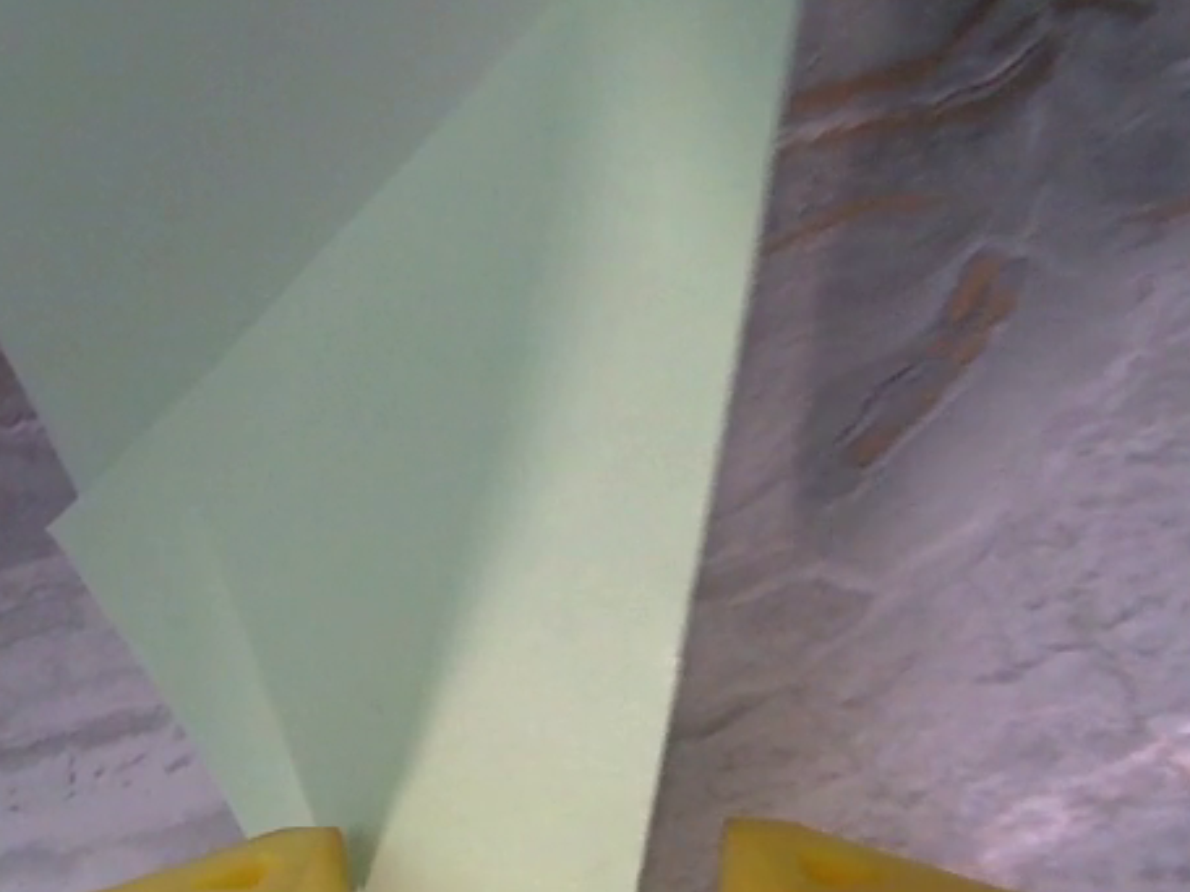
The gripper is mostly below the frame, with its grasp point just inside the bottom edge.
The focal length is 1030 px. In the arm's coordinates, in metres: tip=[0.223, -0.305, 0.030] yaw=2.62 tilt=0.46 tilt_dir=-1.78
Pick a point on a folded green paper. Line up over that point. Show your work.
Folded green paper: at (450, 389)
Going straight down, the gripper lands at: (546, 828)
Error right in the picture ≈ -0.010 m
Error up in the picture ≈ 0.045 m
Picture right, in the arm's axes = (cos(yaw), sin(yaw)) = (cos(2.62), sin(2.62)) = (-0.867, 0.498)
Picture up, in the arm's axes = (-sin(yaw), cos(yaw)) = (-0.498, -0.867)
Move = error right × picture right + error up × picture up = -0.010 × (-0.867, 0.498) + 0.045 × (-0.498, -0.867) = (-0.014, -0.044) m
Target = tip + move = (0.223, -0.305) + (-0.014, -0.044) = (0.209, -0.349) m
Distance to move = √((-0.014)² + (-0.044)²) = 0.046 m
Already lined up (within 0.02 m)? 0.046 ≥ 0.02, so no
